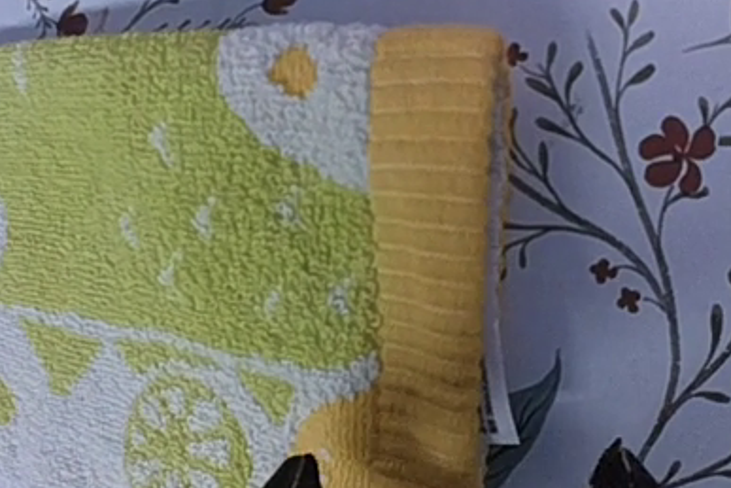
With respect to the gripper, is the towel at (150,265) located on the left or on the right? Left
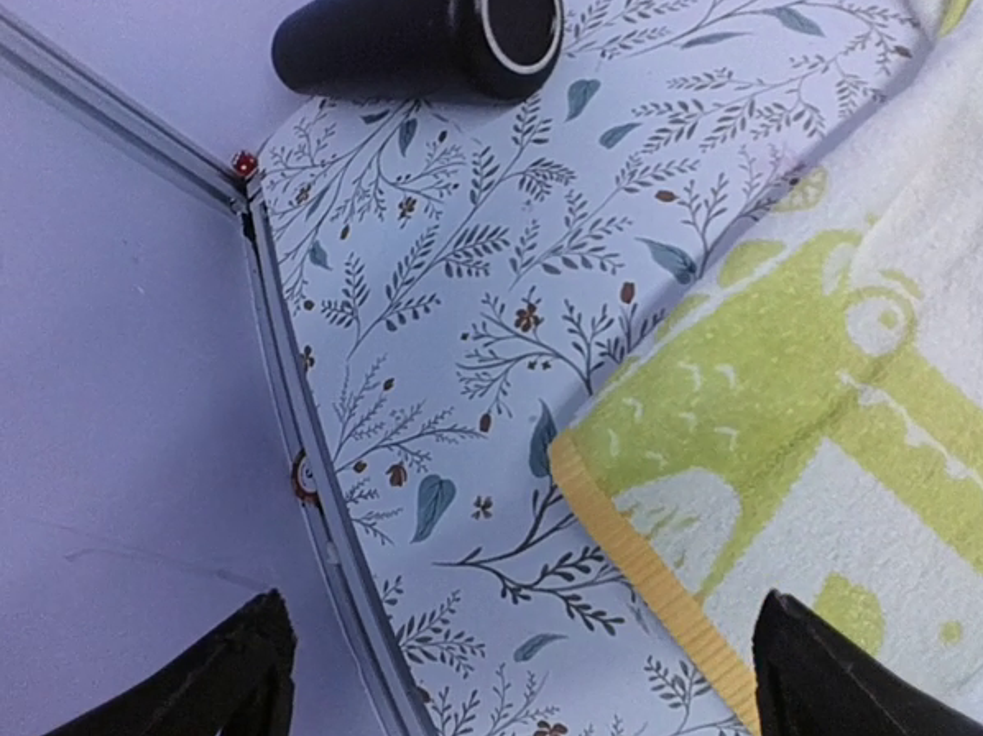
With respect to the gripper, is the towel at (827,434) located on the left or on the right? Right
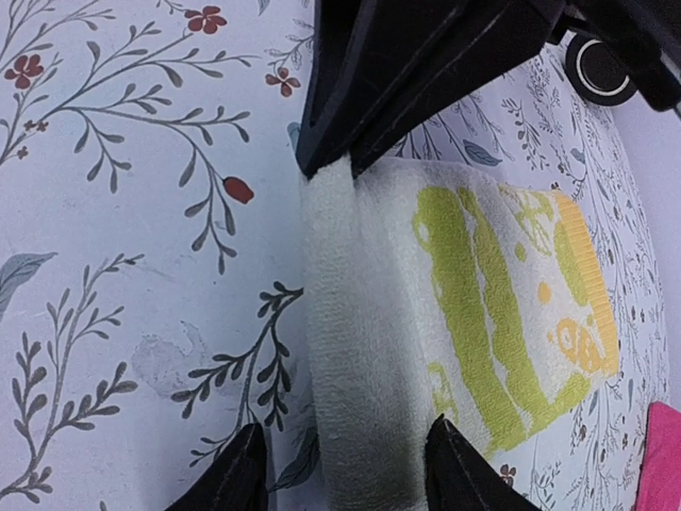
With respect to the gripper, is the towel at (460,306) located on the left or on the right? Right
